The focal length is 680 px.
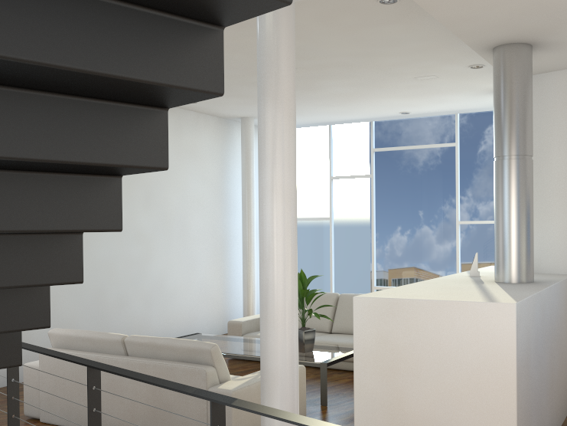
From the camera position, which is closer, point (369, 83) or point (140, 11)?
point (140, 11)

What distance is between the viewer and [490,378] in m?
2.83

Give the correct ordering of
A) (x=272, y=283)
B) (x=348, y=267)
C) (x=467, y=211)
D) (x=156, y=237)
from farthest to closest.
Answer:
(x=348, y=267) > (x=467, y=211) > (x=156, y=237) > (x=272, y=283)

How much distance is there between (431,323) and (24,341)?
11.8ft

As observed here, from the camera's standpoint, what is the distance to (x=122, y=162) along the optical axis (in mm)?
1769

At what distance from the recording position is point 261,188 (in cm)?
260

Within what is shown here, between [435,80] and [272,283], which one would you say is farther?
[435,80]

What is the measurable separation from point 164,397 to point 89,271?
2526 millimetres

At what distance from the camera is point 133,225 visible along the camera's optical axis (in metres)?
6.39

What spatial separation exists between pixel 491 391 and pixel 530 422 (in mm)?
378

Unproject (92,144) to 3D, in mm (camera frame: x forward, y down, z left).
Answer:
(1713, -169, 474)

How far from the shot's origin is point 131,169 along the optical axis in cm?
184

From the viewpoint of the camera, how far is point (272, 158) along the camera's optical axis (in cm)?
257

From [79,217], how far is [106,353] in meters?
2.26

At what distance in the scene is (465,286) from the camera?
358cm

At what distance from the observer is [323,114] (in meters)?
7.41

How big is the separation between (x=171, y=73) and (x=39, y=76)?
0.29m

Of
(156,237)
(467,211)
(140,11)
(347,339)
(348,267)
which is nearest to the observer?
(140,11)

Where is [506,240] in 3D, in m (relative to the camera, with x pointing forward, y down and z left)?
(3.80, 0.15, -1.27)

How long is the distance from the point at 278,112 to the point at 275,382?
3.34ft

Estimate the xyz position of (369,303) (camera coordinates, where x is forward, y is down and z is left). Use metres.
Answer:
(3.12, 0.42, -0.40)

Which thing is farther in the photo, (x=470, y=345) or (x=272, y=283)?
(x=470, y=345)

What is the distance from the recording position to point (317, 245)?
8.28 m
